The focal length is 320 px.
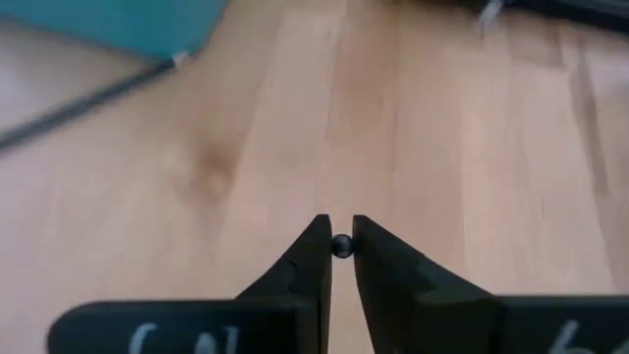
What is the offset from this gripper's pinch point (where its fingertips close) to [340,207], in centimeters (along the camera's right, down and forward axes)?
(0.6, 0.1, 8.2)

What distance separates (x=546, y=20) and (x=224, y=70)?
28.6cm

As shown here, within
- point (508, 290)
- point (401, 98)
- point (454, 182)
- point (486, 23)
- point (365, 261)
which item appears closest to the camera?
point (365, 261)

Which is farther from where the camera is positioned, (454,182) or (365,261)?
(454,182)

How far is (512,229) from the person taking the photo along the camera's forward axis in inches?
7.85

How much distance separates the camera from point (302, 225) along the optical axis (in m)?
0.185

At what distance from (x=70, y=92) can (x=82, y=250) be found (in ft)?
0.338

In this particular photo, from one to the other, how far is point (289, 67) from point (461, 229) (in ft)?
0.520

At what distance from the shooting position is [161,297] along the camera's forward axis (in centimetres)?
16.1

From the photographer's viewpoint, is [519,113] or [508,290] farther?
[519,113]

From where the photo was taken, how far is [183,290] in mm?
164

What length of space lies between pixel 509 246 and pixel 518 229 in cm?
1.4

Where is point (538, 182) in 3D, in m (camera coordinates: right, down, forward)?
(0.154, 0.005, 0.215)

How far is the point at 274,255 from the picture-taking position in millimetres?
176

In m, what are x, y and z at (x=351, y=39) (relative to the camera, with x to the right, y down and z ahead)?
(0.030, -0.105, 0.246)

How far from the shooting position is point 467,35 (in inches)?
10.36

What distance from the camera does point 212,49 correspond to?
0.227 meters

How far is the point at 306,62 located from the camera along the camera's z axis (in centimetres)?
23.2

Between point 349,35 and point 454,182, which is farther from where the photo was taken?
point 349,35

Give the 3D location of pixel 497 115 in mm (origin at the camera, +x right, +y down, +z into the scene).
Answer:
(137, -45, 234)

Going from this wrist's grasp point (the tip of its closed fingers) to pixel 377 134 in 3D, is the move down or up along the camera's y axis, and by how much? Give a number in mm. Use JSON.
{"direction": "up", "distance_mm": 47}

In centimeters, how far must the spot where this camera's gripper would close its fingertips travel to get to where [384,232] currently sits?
2.1

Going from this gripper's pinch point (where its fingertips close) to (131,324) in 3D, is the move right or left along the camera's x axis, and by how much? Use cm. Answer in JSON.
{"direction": "left", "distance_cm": 3.1}

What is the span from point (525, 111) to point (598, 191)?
7.3 cm

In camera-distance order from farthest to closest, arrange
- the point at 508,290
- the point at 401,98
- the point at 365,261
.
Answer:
the point at 401,98 → the point at 508,290 → the point at 365,261

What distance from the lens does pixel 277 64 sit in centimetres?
22.8

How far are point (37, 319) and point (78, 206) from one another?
0.186ft
